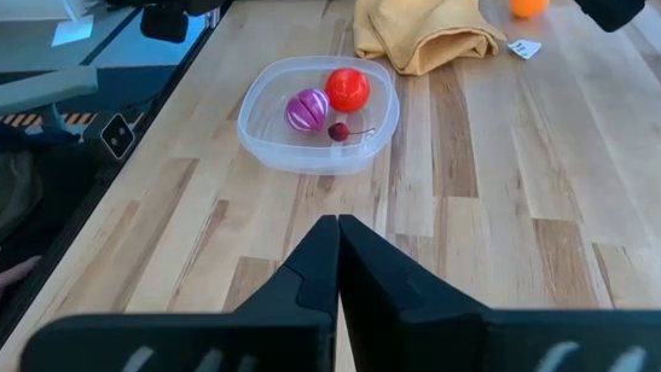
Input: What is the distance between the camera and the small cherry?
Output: 44.8 centimetres
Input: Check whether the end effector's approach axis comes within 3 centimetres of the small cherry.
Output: no
